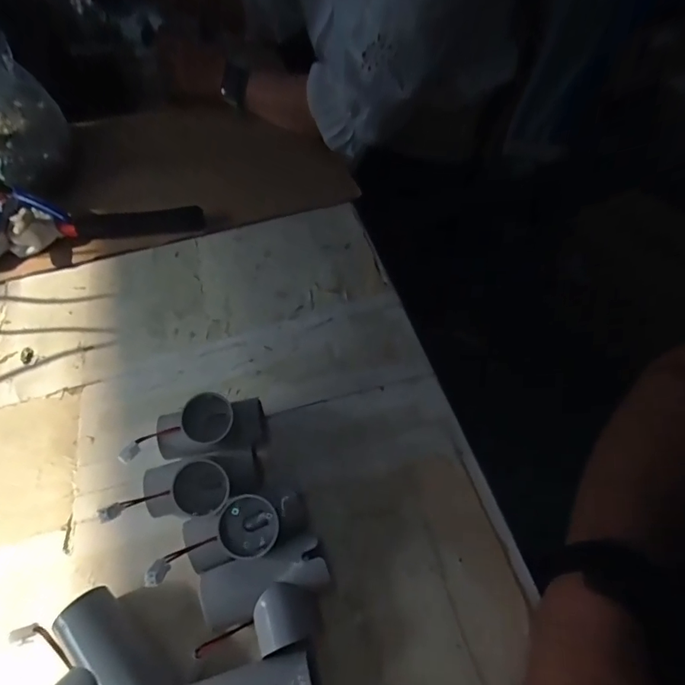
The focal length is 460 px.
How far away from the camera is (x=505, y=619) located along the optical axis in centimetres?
27.5

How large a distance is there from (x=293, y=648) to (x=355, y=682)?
0.045 m

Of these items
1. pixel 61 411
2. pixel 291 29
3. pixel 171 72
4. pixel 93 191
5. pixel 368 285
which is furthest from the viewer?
pixel 291 29

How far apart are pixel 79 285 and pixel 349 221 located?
11.41 inches

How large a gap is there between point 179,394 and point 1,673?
0.200 meters

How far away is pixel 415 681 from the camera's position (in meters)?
0.262

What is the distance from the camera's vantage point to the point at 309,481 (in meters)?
0.330

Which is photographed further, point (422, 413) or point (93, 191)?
point (93, 191)

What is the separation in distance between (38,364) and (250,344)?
0.618ft

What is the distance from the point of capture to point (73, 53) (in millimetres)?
659

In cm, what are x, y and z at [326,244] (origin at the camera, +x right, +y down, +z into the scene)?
(-1.7, -10.5, 48.9)

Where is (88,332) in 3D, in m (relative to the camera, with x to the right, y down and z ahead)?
(-0.235, -0.010, 0.424)

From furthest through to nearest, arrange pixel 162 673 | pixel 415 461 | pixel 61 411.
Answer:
pixel 61 411, pixel 415 461, pixel 162 673

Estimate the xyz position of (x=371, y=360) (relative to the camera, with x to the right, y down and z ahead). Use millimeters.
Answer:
(25, 16, 395)

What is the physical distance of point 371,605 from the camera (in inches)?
11.14

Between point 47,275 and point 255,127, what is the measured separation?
352 millimetres

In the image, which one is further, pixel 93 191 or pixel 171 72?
pixel 171 72

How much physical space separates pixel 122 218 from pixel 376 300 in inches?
11.84

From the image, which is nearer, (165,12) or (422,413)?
(422,413)

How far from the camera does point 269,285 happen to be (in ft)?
1.507

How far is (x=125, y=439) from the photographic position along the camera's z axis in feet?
1.182

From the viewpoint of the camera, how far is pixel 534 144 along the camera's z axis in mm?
646

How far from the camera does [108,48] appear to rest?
649 mm
